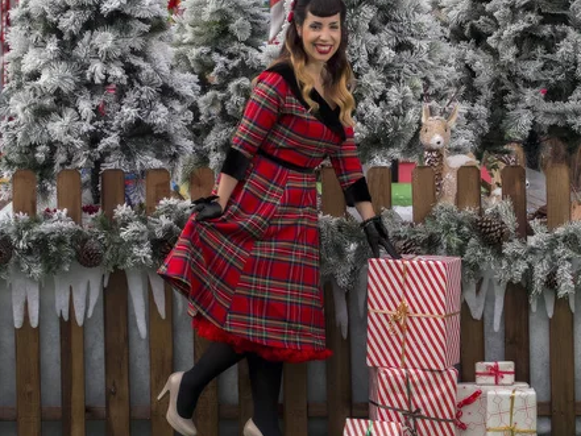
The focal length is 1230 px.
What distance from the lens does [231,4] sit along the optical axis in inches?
273

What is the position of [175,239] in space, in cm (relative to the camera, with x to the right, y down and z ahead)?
(-45, 8, 481)

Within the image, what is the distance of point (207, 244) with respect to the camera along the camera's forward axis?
178 inches

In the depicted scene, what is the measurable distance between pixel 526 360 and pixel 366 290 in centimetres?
69

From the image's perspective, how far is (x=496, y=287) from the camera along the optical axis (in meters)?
4.84

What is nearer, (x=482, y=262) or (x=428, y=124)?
(x=482, y=262)

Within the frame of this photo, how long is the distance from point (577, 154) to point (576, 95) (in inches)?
13.9

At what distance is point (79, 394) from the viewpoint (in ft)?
16.1

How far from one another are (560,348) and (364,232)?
91 centimetres

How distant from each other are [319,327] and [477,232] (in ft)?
2.39

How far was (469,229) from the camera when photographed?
15.6 feet

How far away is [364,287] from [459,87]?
170 centimetres

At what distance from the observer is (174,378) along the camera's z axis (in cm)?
468

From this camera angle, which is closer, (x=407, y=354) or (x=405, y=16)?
(x=407, y=354)

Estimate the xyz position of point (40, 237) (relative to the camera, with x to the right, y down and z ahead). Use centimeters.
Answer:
(-97, 8, 476)

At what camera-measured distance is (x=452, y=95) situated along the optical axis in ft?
19.8

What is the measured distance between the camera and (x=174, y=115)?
5797 millimetres

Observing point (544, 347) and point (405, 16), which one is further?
point (405, 16)

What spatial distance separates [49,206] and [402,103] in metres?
1.71

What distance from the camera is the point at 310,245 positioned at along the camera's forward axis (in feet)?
15.1

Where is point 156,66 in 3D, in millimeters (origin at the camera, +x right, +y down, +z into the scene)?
(-629, -709, 5751)
